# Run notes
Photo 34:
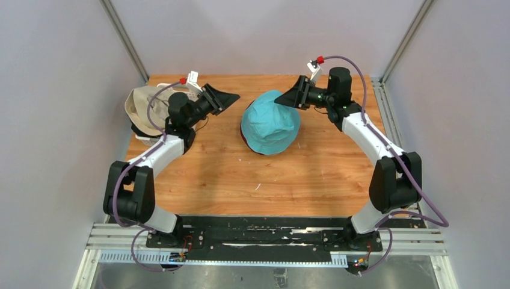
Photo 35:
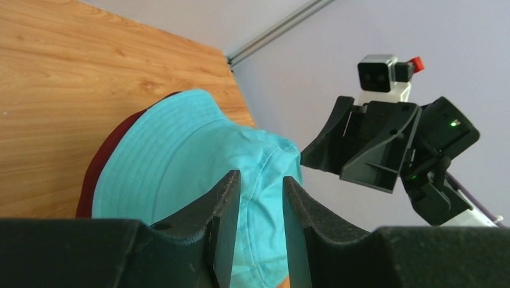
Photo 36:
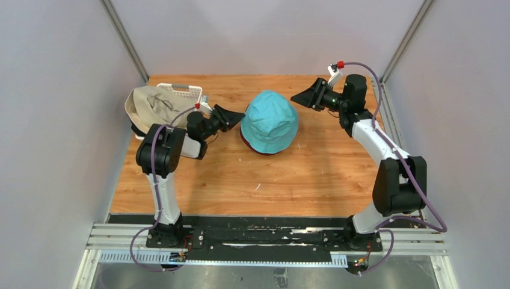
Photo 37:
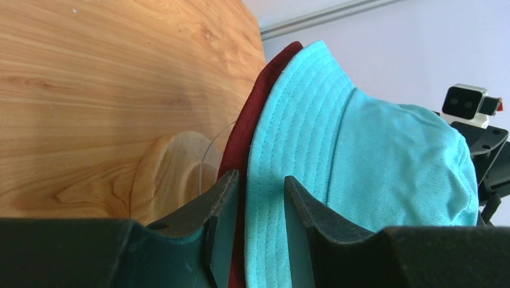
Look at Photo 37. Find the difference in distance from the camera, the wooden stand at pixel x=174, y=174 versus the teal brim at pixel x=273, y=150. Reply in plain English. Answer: Just about 7.5 centimetres.
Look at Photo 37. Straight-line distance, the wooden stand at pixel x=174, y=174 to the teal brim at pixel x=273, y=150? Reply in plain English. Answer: About 11.2 centimetres, straight-line.
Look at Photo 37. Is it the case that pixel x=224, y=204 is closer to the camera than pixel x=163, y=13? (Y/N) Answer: Y
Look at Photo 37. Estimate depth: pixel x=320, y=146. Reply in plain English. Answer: About 17.2 centimetres.
